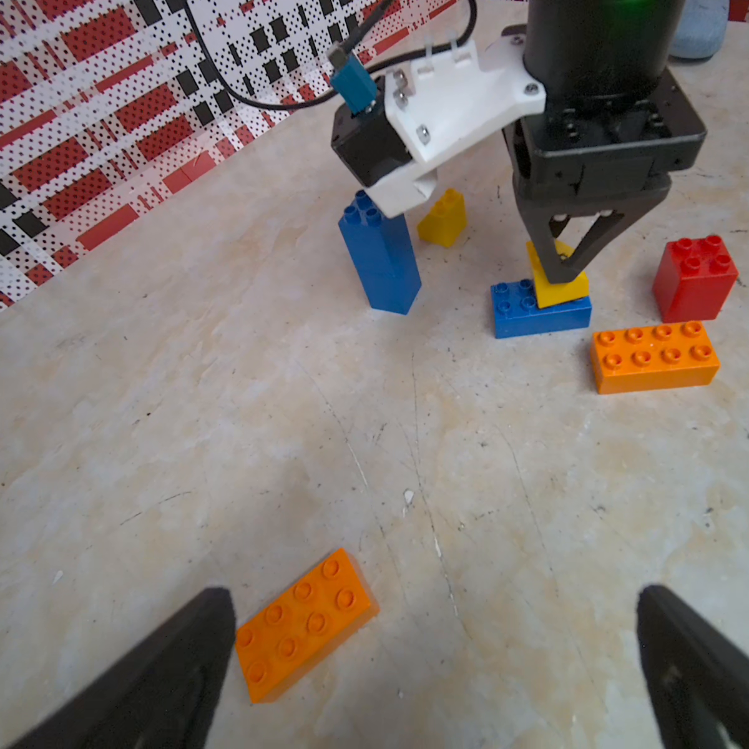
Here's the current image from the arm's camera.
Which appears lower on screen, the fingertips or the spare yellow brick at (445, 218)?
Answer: the fingertips
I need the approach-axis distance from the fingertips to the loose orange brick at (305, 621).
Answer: 2.6 in
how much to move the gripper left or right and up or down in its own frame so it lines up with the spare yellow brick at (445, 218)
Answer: right: 0.5 in, up: 1.4 in
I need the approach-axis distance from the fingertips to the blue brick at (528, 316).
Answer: 7.9 in
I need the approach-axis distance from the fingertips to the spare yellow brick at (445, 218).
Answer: 11.5 in
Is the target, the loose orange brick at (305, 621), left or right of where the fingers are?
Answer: left
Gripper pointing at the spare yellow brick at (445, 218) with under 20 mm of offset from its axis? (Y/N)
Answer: N
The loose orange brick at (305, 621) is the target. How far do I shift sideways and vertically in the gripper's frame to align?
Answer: left: 2.3 in, down: 4.1 in
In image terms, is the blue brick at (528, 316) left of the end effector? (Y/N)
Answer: N
